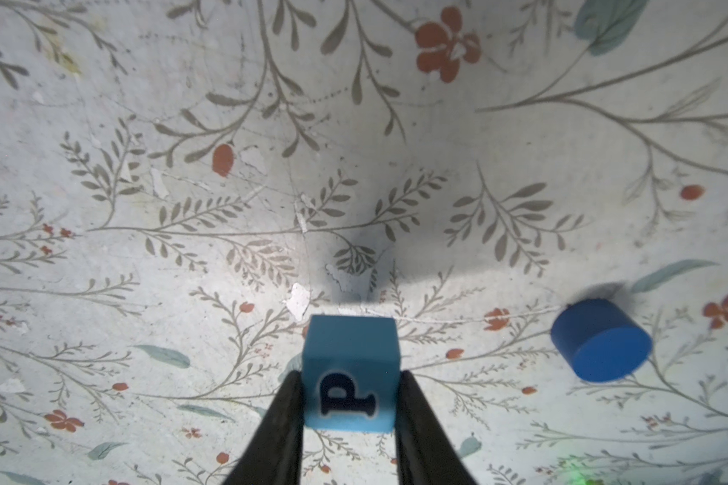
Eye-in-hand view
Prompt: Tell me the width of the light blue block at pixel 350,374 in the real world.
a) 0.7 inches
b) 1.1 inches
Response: b)

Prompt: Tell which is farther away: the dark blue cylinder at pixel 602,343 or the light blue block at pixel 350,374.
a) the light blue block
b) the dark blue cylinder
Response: b)

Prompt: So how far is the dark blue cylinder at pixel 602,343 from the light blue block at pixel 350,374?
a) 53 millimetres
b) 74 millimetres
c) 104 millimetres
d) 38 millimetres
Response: c)

